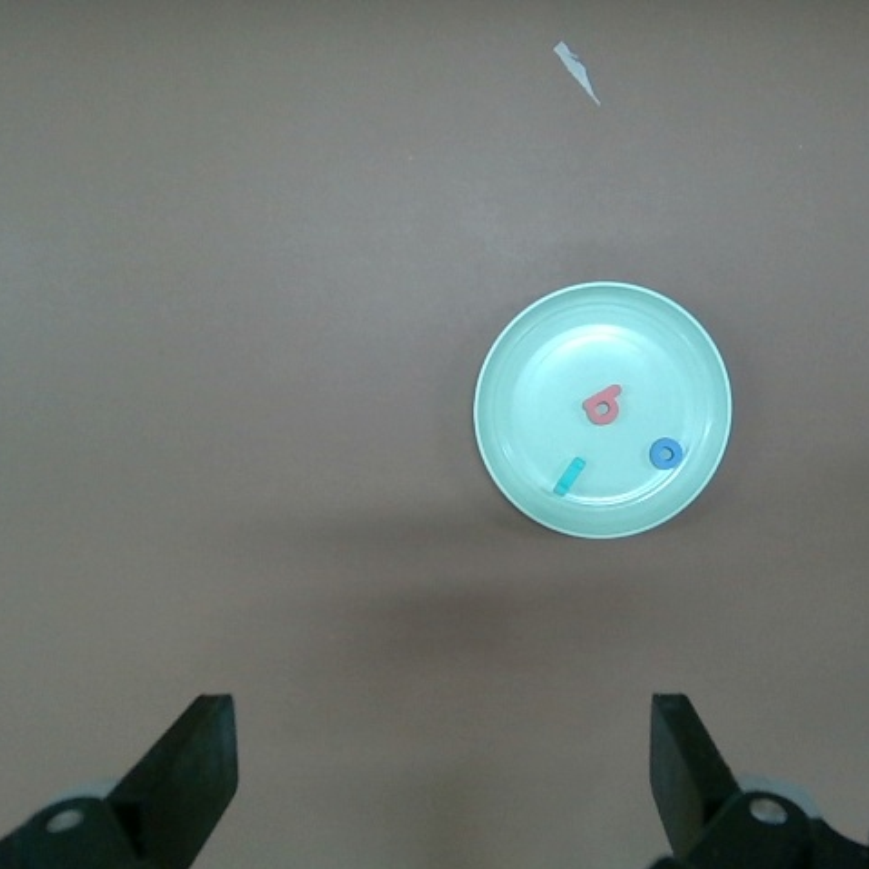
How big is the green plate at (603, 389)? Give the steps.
Real size: about 19.7 cm
Edges: (474, 410), (730, 410)
Size in pixels = 730 - 474 = 256 px
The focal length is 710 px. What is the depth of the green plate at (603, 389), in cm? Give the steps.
Depth = focal length * real size / size in pixels = 710 * 19.7 / 256 = 54.6 cm
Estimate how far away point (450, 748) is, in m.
0.604
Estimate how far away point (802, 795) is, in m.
0.605
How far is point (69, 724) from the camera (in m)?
0.605
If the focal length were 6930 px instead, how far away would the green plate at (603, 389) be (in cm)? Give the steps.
Depth = focal length * real size / size in pixels = 6930 * 19.7 / 256 = 533.3 cm
